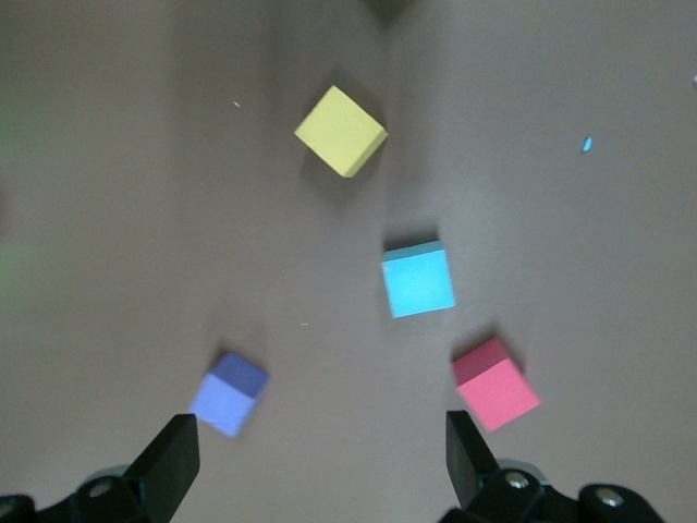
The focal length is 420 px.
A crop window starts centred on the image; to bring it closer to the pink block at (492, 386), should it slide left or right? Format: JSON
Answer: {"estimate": "right"}
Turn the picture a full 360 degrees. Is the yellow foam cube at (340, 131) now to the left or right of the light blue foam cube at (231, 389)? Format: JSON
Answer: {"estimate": "right"}
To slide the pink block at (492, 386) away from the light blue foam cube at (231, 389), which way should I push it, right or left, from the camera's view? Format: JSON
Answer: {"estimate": "right"}
